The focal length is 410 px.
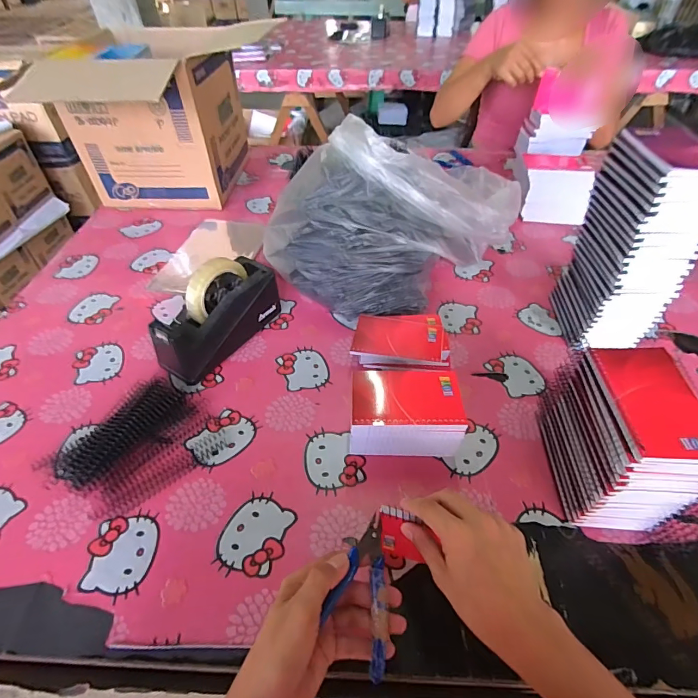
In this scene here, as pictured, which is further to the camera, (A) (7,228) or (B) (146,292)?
(A) (7,228)

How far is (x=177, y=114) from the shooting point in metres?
0.836

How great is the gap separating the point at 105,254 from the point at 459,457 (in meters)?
0.808

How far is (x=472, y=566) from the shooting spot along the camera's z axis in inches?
12.58

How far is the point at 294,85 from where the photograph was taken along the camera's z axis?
2008mm

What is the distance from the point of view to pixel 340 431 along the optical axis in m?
0.556

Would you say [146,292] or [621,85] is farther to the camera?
[621,85]

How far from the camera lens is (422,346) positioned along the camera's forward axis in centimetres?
60.8

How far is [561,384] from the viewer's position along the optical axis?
1.642ft

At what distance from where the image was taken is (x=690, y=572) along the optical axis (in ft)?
1.430

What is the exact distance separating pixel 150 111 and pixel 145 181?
0.528 feet

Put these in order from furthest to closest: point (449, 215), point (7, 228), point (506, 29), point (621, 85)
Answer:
point (7, 228) > point (506, 29) > point (621, 85) > point (449, 215)

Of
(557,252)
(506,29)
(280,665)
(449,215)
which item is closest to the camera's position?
(280,665)

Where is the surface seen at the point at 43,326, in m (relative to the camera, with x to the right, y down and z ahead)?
(-0.524, -0.038, 0.713)

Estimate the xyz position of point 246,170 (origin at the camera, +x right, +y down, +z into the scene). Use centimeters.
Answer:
(-28.1, -49.0, 113.3)

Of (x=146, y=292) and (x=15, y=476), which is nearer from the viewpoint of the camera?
(x=15, y=476)

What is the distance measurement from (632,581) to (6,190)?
249.8cm

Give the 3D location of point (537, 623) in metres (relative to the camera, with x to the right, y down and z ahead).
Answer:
(0.140, 0.204, 0.307)

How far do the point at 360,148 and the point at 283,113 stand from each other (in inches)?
72.45

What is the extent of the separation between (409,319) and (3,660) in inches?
23.72

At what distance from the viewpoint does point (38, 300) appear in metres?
0.762

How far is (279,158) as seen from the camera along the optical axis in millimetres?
1168

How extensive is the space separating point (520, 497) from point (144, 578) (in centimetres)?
42.8
